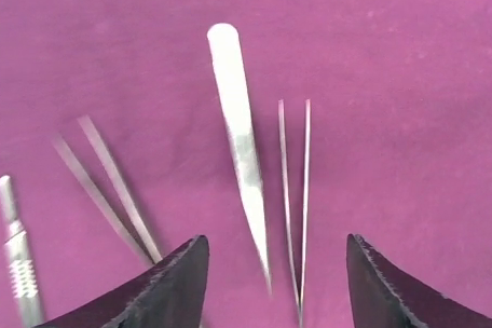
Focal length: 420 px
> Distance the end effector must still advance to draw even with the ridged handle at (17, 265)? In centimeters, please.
Around 2.5 cm forward.
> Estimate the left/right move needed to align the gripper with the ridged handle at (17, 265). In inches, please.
Around 5.3 in to the left.
